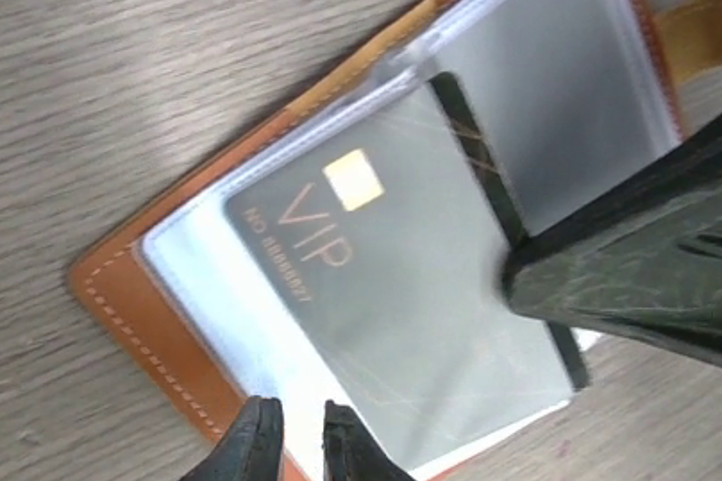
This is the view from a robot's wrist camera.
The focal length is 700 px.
Tell me the distance from the viewpoint to the grey credit card at pixel (376, 235). (Unit: cm) Round it. Answer in a sentence.
The depth of the grey credit card at pixel (376, 235) is 16 cm.
How far ahead of the fingertips, along the gripper's axis, is the card holder at pixel (554, 49)? (Unit: cm) Round it. Answer in a sentence.
Moving straight along its axis, the tool tip reaches the level of the card holder at pixel (554, 49) after 8 cm.
what sideways move puts the gripper in line with the card holder at pixel (554, 49)? (Unit: cm) Round it. Answer in a sentence.
Relative to the jaws, the side-to-side position of the card holder at pixel (554, 49) is 6 cm right.
Which way to the grey credit card at pixel (376, 235) from the tool tip, left or right? Answer in a sentence.
To center on the grey credit card at pixel (376, 235), the arm must translate right.
